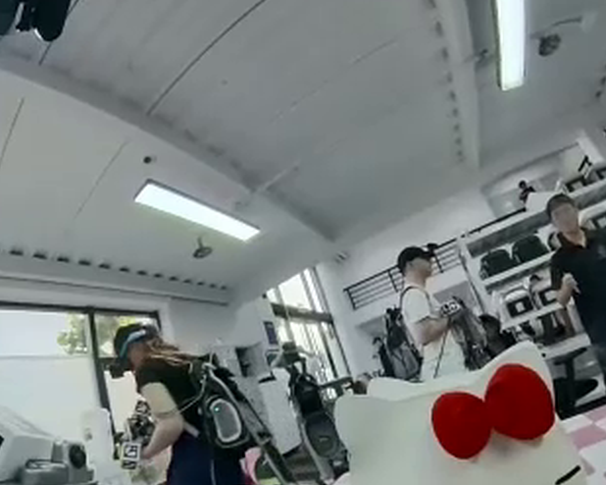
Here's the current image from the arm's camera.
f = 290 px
Estimate depth: the surface at (218,156). 2.5 m
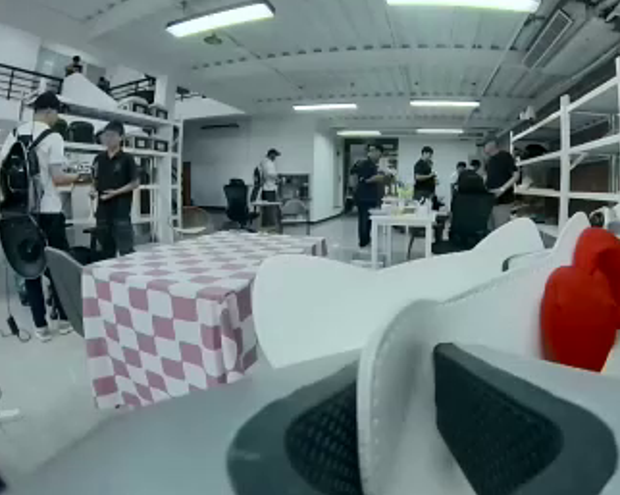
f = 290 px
Estimate depth: the table located at (176,301). 0.8 m
